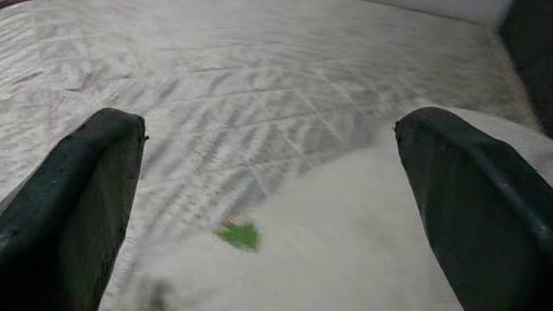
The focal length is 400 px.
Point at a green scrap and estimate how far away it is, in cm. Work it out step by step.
Pixel: (240, 234)
Opposite edges: (219, 236), (260, 236)
Span in pixels = 260 − 219 = 41 px
Physical span ≈ 3.8 cm
Depth = focal length × physical span ÷ span in pixels = 400 × 3.8 ÷ 41 = 37.1 cm
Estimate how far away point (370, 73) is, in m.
0.907
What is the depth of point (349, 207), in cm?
38.2
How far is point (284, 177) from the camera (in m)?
0.610
